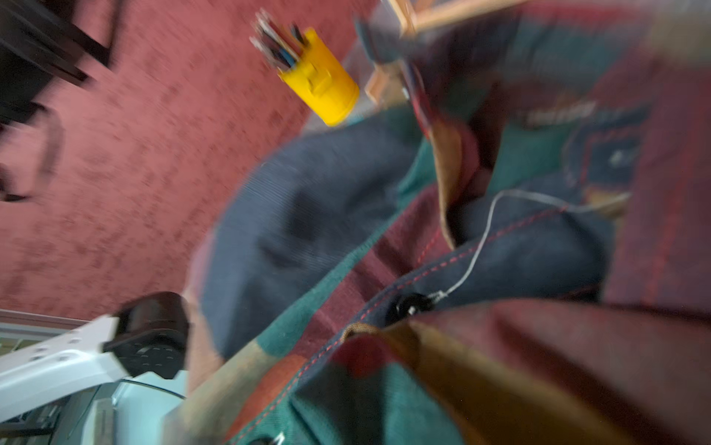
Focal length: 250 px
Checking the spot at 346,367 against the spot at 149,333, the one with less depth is the spot at 346,367.
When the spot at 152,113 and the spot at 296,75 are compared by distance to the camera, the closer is the spot at 296,75.
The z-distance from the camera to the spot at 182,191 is 563 mm.
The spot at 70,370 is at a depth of 271 mm.
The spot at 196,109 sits 524 mm from the camera.
